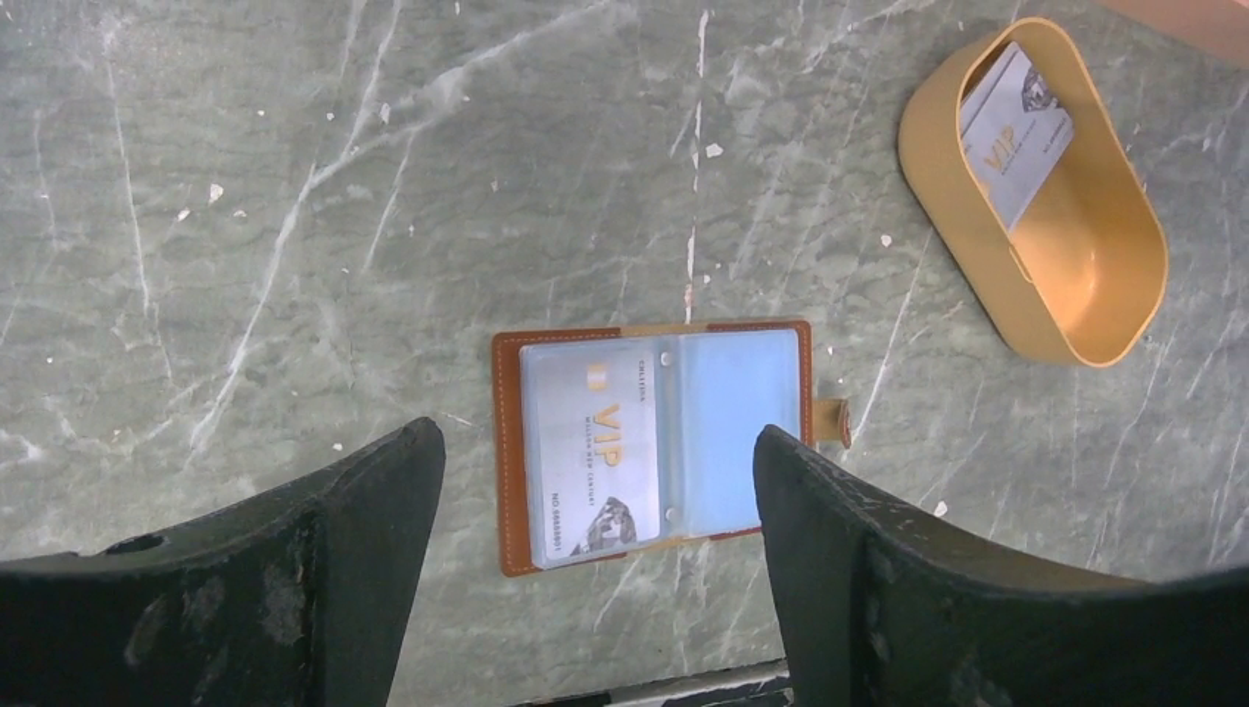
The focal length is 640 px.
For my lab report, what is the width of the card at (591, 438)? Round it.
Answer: Roughly 2 in
